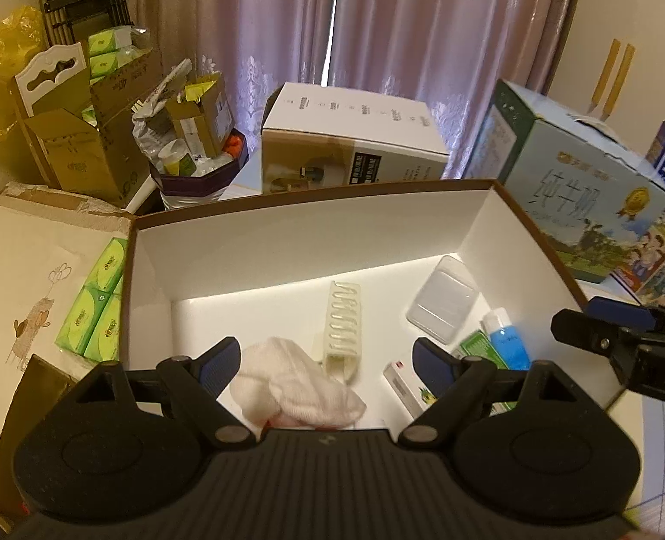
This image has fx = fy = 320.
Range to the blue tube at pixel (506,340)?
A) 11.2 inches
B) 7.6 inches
A
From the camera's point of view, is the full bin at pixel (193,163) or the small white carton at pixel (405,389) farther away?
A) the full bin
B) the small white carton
A
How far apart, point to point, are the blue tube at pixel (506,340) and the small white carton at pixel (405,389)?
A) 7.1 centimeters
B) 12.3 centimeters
B
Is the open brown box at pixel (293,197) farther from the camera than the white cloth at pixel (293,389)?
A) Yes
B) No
A
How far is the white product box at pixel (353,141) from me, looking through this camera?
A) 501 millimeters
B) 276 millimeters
B
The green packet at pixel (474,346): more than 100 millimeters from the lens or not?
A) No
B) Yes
B
